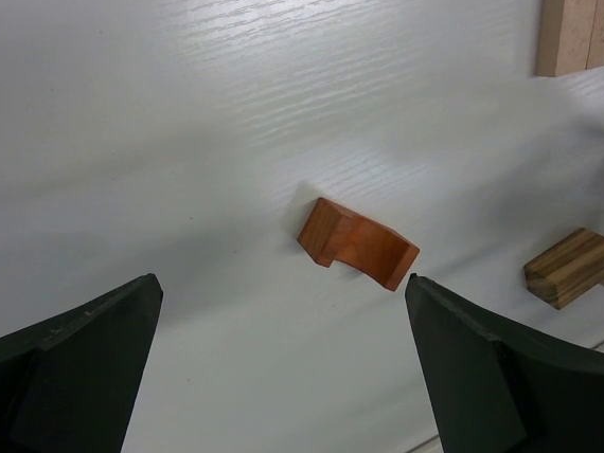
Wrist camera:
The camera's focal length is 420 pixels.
Work out how far the surface at (507, 50) is from the surface at (12, 254). (in centimeters)
28.2 cm
Work out how far the surface at (75, 3) is from the surface at (496, 243). (in centimeters)
28.6 cm
Work out how far the surface at (322, 240) is from the surface at (85, 83). (in centimeters)
13.0 cm
